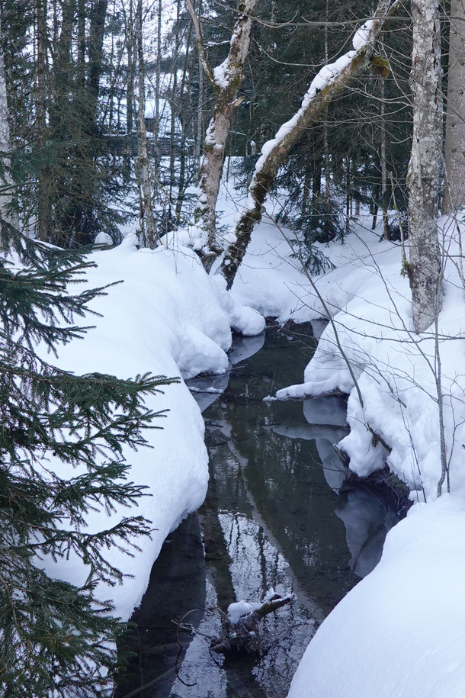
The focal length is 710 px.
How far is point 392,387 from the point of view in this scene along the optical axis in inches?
289

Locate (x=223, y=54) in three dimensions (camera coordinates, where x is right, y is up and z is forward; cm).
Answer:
(-22, 767, 1768)

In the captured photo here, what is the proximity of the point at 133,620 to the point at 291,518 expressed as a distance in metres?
2.20

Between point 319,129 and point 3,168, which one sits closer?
point 3,168

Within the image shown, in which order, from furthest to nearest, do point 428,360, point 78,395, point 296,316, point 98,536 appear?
point 296,316
point 428,360
point 98,536
point 78,395

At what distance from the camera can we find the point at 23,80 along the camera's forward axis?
34.1ft

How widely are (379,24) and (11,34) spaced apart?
542cm

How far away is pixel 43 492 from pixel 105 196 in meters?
9.70

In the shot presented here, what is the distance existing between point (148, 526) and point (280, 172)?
12154 millimetres

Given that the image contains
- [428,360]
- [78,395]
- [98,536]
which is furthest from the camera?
[428,360]

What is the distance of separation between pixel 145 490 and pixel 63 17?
935cm

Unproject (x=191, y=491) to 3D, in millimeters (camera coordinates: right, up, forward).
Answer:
(-356, -1193, 6388)

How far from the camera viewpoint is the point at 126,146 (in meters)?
12.8

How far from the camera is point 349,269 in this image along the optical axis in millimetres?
14291

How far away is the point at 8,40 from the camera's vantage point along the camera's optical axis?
10.1 metres

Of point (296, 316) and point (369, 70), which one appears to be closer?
point (369, 70)

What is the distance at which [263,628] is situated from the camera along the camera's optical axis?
225 inches

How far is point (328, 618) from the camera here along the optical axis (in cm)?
484

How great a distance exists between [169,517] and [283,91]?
394 inches

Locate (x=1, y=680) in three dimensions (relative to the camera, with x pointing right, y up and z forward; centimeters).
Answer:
(-98, -138, 324)

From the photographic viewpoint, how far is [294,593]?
6174 mm

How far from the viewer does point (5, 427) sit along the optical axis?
3.51 m
